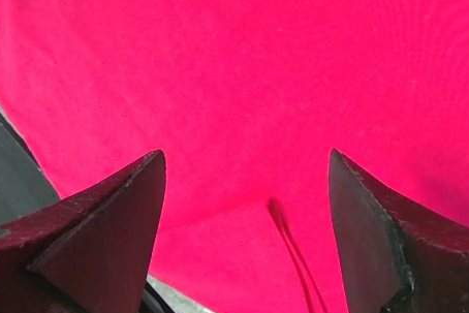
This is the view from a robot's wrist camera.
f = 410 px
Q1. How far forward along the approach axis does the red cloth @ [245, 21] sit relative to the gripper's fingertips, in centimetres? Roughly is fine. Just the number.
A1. 12

